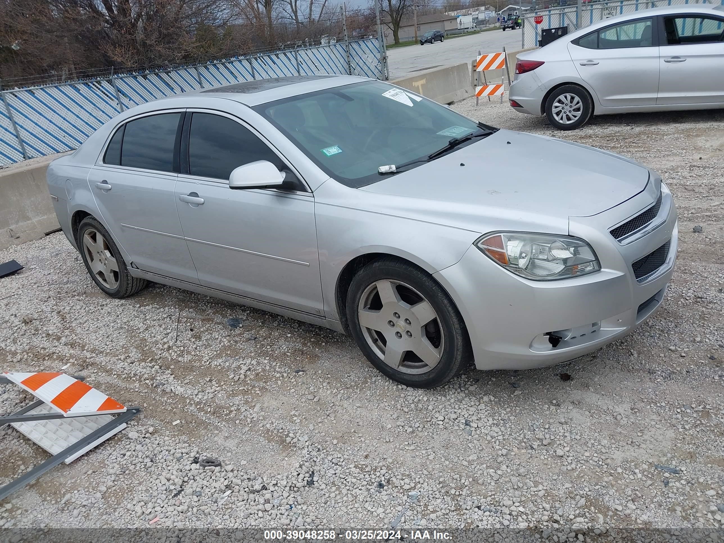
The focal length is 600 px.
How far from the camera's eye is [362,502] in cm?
275

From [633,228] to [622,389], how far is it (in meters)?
0.89

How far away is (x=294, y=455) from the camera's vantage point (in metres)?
3.12

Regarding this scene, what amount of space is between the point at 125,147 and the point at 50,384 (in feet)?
6.52

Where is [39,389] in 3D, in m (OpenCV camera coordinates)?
(-1.93, 0.70, 3.56)

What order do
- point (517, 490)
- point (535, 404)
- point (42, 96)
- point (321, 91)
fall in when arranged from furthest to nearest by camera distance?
point (42, 96) > point (321, 91) > point (535, 404) > point (517, 490)

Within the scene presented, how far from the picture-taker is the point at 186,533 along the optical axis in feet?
8.86

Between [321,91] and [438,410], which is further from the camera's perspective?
[321,91]

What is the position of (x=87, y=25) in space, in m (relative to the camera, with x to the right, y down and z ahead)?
(-7.63, -6.85, 16.56)

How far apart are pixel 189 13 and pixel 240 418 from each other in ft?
56.8

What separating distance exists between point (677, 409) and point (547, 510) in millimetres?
997

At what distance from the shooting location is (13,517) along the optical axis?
9.64ft

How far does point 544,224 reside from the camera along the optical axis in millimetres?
2875

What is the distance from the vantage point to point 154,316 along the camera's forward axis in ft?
16.4

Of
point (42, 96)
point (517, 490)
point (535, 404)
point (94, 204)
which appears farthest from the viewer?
point (42, 96)

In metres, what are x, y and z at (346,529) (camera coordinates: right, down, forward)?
(-0.07, 1.13, 2.62)

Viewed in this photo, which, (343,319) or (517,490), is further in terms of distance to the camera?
(343,319)

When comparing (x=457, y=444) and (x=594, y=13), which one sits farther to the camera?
(x=594, y=13)

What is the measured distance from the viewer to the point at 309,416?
3.43 metres

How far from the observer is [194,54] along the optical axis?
17.9m

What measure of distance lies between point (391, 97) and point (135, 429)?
2.81 metres

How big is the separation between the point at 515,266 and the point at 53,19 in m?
17.9

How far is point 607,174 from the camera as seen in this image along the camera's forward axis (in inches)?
134
